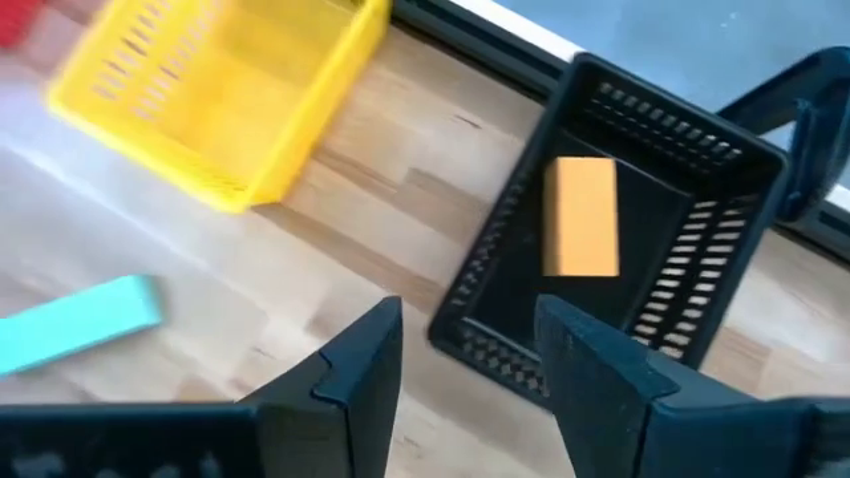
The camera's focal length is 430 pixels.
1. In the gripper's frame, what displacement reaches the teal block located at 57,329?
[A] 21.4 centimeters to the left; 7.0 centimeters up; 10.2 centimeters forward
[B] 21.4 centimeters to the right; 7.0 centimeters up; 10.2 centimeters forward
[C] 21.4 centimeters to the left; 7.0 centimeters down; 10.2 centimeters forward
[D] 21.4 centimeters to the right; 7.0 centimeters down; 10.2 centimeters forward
C
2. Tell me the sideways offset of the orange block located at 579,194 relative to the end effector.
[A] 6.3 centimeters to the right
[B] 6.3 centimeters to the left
A
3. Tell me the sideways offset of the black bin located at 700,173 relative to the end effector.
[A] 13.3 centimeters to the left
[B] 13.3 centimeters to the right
B
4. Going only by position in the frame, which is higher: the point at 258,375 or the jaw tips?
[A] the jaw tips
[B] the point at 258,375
A
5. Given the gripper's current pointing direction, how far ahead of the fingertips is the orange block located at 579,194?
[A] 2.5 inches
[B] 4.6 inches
B
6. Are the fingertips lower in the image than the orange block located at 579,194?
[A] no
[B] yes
B
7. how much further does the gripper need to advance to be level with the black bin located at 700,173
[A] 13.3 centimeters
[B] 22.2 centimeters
A
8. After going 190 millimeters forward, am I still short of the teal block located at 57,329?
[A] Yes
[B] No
B
